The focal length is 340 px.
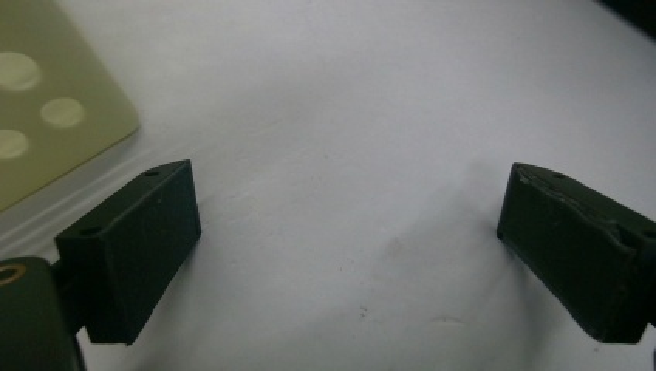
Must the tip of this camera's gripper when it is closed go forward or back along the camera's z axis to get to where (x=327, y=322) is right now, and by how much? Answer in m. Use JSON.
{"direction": "back", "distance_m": 0.022}

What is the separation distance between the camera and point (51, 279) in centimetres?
5.7

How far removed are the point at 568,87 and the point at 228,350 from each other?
147mm

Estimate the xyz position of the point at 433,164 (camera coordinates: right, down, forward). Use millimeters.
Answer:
(35, -7, 110)

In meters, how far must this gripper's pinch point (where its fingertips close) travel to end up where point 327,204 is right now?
0.014

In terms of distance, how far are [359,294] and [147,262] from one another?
0.053 meters

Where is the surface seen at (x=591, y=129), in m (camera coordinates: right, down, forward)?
(0.094, -0.020, 0.119)

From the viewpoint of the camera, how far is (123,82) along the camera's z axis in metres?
0.121

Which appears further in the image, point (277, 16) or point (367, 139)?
point (277, 16)

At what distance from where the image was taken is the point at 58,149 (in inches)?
3.76

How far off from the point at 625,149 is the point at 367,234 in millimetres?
97

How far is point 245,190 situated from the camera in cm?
10.5

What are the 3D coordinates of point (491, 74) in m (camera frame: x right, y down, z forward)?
(0.062, -0.042, 0.128)

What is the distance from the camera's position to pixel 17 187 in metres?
0.097

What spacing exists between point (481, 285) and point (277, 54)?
106mm

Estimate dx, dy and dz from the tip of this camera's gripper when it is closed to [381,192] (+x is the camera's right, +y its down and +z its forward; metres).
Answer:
(0.007, 0.000, -0.006)

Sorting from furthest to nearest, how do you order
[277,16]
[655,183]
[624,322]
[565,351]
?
[277,16] → [655,183] → [565,351] → [624,322]

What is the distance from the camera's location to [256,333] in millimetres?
88

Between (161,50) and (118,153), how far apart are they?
0.151 ft

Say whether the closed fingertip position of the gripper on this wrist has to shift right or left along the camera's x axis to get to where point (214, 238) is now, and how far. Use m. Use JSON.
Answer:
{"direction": "left", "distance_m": 0.043}

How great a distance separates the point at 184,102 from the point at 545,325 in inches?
5.17

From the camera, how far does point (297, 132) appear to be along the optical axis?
0.114 meters

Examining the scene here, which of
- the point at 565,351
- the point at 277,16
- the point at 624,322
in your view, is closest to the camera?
the point at 624,322

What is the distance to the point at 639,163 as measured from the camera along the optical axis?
0.371 feet

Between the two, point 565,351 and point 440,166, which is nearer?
point 565,351

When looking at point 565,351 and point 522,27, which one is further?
point 522,27

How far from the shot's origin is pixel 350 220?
0.101 m
